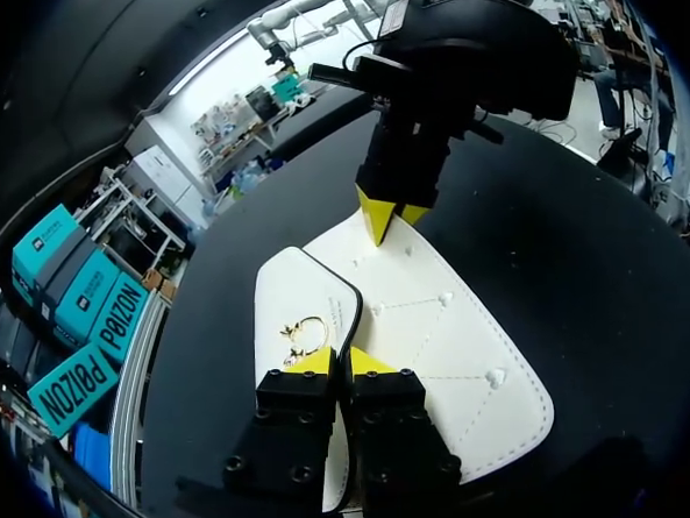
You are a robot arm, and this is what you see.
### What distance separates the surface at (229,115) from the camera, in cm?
approx. 353.7 cm

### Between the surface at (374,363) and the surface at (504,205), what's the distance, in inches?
approx. 6.8 in

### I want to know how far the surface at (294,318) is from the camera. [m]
approx. 0.160 m

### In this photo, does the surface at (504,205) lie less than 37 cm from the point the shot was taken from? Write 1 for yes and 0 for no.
1

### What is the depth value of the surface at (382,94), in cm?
approx. 11.1 cm

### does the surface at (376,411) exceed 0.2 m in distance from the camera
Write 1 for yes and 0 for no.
0

